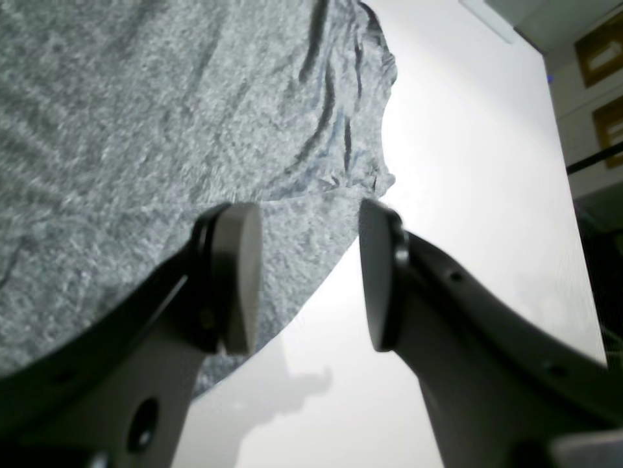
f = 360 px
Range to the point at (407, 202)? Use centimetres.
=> 35.9 centimetres
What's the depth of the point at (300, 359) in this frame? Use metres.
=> 0.241 metres
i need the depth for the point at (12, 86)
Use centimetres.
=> 19.3 centimetres
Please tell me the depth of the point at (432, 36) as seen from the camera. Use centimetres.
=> 50.7 centimetres
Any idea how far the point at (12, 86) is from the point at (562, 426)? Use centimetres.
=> 27.0 centimetres
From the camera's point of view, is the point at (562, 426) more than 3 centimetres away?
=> yes
